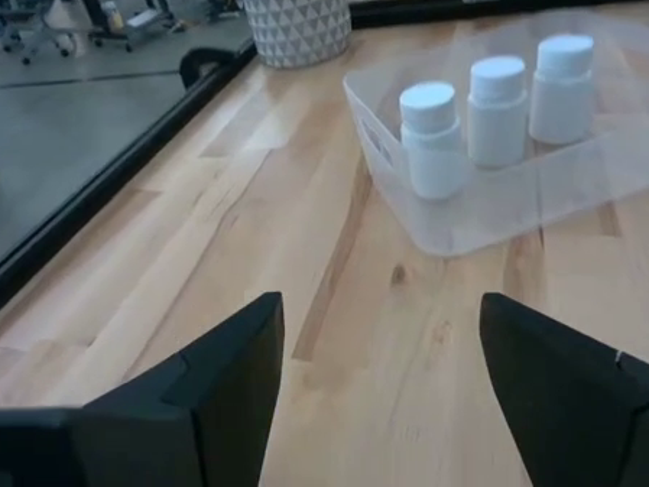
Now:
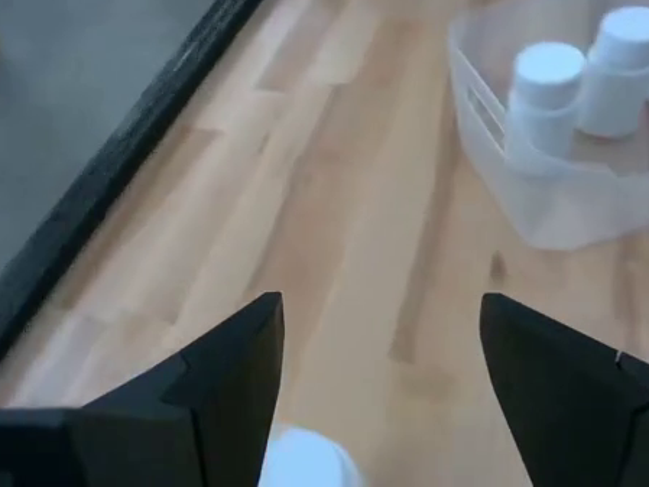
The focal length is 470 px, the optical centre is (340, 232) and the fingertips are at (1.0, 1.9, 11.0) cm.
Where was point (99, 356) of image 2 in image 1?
[11, 380]
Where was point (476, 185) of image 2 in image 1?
[382, 211]
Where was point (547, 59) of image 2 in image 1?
[424, 93]
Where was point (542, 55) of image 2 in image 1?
[420, 90]
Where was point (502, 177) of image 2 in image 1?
[399, 194]
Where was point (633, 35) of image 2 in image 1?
[495, 74]
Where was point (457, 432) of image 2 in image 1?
[353, 427]
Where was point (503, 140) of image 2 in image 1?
[392, 160]
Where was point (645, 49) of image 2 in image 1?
[508, 85]
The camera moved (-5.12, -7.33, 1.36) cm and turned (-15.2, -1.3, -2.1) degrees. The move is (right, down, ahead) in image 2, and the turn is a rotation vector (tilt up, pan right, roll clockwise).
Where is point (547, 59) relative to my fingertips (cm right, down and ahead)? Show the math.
Match in image 1: (424, 93)
Lens distortion: small
Without the rotation = (424, 93) rotated by (15.2, 1.3, 2.1) degrees = (455, -55)
Disparity in y = -55 - 59 = -114 px
Pixels from centre = -55 - 232 = -287 px
Depth = (focal length × move down - pixels from centre × move ahead) / disparity = (470 × (-7.33) - (-287) × 1.36) / (-114) = (-3445.1 - (-390.32)) / (-114) = -3054.78 / (-114) = 26.8 cm
Right of the camera = (x - centre x) × depth / focal length = (547 - 340) × 26.8 / 470 = 11.8 cm
Down from the camera = (y - centre y) × depth / focal length = (59 - 232) × 26.8 / 470 = -9.9 cm
From the fingertips = (right, down, depth) - fingertips = (11.8, -9.9, 26.8) - (1.0, 1.9, 11.0) = (10.8, -11.8, 15.8) cm
Is that point where the fingertips would close? no
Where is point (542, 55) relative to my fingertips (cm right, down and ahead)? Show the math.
Match in image 1: (420, 90)
Lens distortion: small
Without the rotation = (420, 90) rotated by (15.2, 1.3, 2.1) degrees = (450, -59)
Disparity in y = -59 - 55 = -114 px
Pixels from centre = -59 - 232 = -291 px
Depth = (focal length × move down - pixels from centre × move ahead) / disparity = (470 × (-7.33) - (-291) × 1.36) / (-114) = (-3445.1 - (-395.76)) / (-114) = -3049.34 / (-114) = 26.7 cm
Right of the camera = (x - centre x) × depth / focal length = (542 - 340) × 26.7 / 470 = 11.5 cm
Down from the camera = (y - centre y) × depth / focal length = (55 - 232) × 26.7 / 470 = -10.1 cm
From the fingertips = (right, down, depth) - fingertips = (11.5, -10.1, 26.7) - (1.0, 1.9, 11.0) = (10.5, -12.0, 15.7) cm
Is that point where the fingertips would close? no
